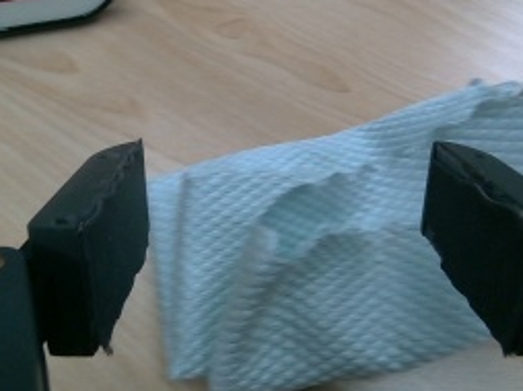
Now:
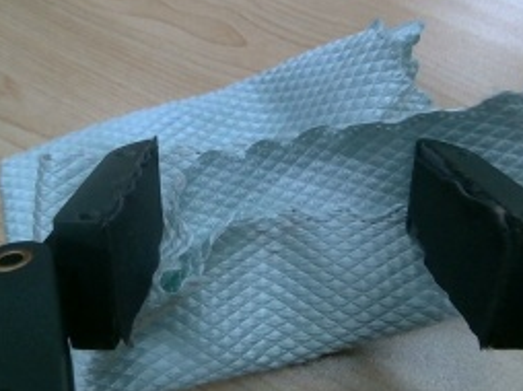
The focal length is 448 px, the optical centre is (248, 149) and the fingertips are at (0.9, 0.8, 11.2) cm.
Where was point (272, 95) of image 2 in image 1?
[380, 141]
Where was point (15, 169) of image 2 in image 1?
[160, 186]
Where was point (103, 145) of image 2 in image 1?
[237, 171]
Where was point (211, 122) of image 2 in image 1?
[326, 160]
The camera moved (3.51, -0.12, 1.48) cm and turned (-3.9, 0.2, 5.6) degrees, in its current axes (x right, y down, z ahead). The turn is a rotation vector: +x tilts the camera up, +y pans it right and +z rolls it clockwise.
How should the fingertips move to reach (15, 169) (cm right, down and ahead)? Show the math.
Match in image 1: (160, 186)
Lens distortion: small
Without the rotation = (160, 186) rotated by (3.9, -0.2, -5.6) degrees = (161, 164)
Shift in x = 161 - 15 = 146 px
Pixels from centre = 161 - 248 = -87 px
Depth = (focal length × move right - pixels from centre × move ahead) / shift = (448 × 3.51 - (-87) × 1.48) / 146 = (1572.48 - (-128.76)) / 146 = 1701.24 / 146 = 11.7 cm
Right of the camera = (x - centre x) × depth / focal length = (15 - 248) × 11.7 / 448 = -6.1 cm
Down from the camera = (y - centre y) × depth / focal length = (169 - 149) × 11.7 / 448 = 0.5 cm
From the fingertips = (right, down, depth) - fingertips = (-6.1, 0.5, 11.7) - (0.9, 0.8, 11.2) = (-7.0, -0.3, 0.5) cm
Between the fingers? no
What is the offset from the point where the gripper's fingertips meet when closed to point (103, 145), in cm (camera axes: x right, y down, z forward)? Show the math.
Match in image 1: (237, 171)
Lens distortion: small
Without the rotation = (237, 171) rotated by (3.9, -0.2, -5.6) degrees = (236, 142)
Shift in x = 236 - 103 = 133 px
Pixels from centre = 236 - 248 = -12 px
Depth = (focal length × move right - pixels from centre × move ahead) / shift = (448 × 3.51 - (-12) × 1.48) / 133 = (1572.48 - (-17.76)) / 133 = 1590.24 / 133 = 12.0 cm
Right of the camera = (x - centre x) × depth / focal length = (103 - 248) × 12.0 / 448 = -3.9 cm
Down from the camera = (y - centre y) × depth / focal length = (145 - 149) × 12.0 / 448 = -0.1 cm
From the fingertips = (right, down, depth) - fingertips = (-3.9, -0.1, 12.0) - (0.9, 0.8, 11.2) = (-4.8, -0.9, 0.8) cm
Between the fingers? maybe
